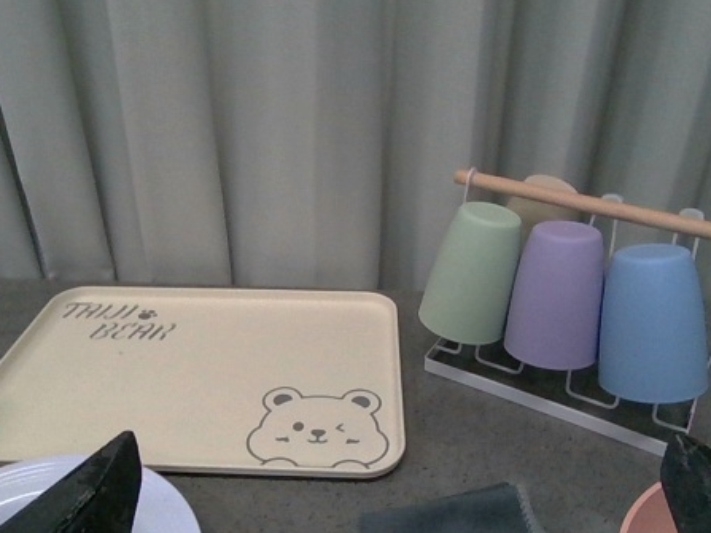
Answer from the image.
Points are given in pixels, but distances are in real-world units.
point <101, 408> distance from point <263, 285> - 0.256 m
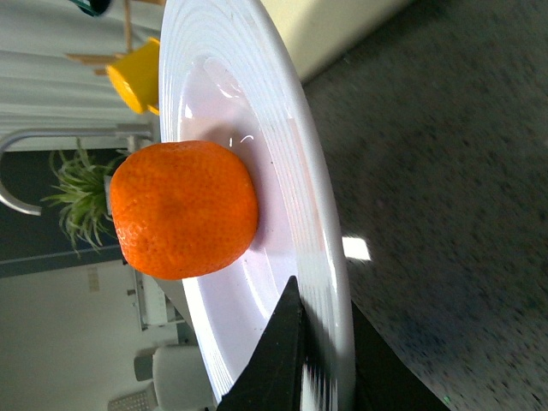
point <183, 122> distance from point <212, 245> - 0.095 m
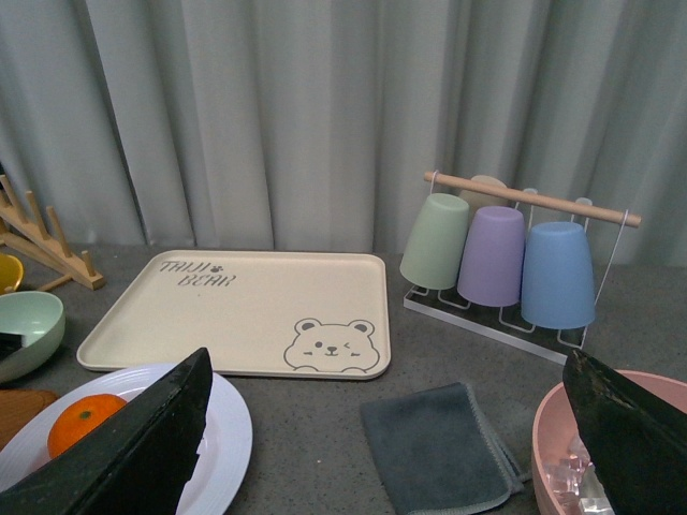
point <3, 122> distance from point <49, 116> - 0.088 m
